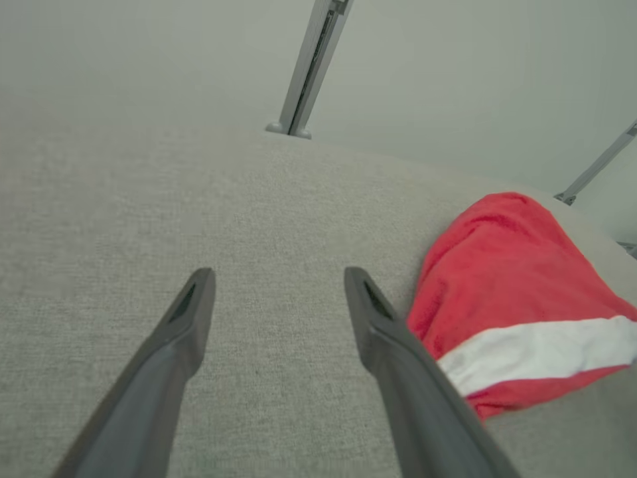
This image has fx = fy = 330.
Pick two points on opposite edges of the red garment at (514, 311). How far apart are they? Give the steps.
Actual span ≈ 13.3 cm
Endpoints: (446, 231), (579, 387)
Span in pixels = √((579 − 446)² + (387 − 231)²) = 205 px
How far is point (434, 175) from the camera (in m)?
0.45
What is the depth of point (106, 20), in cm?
53.3
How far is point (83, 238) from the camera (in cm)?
19.3
